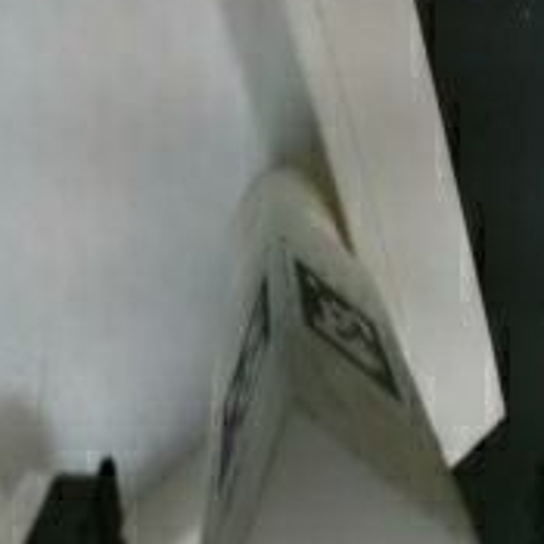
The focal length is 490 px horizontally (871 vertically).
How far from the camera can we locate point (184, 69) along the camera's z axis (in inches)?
5.62

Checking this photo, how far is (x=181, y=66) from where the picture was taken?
14.2 cm

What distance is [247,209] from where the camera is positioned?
0.14 m

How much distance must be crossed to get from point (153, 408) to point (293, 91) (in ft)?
0.24

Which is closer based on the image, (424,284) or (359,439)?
(359,439)

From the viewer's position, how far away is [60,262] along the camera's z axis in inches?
5.94

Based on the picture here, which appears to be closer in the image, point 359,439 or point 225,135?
point 359,439

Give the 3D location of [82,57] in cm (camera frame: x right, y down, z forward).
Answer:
(-5.3, -3.4, 14.0)

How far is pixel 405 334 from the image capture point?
0.437 feet

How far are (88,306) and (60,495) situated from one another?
0.08 m

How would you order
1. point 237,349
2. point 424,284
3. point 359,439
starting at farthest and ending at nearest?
point 424,284 > point 237,349 > point 359,439

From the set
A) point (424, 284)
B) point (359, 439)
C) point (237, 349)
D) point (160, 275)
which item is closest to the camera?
point (359, 439)

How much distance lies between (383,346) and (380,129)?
1.49 inches

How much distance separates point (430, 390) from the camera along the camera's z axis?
137 millimetres

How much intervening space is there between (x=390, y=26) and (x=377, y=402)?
0.06m

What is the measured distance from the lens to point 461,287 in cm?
13.2

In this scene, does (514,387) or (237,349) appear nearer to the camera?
(237,349)

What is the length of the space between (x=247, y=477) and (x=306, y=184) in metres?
0.08

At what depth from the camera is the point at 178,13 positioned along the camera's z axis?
140mm

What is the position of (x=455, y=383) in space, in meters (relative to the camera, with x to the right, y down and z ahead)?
(0.052, 0.018, 0.137)

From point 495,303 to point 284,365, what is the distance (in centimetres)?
12.3

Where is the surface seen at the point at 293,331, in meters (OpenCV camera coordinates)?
(0.003, 0.005, 0.075)

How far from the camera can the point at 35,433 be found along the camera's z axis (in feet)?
0.53
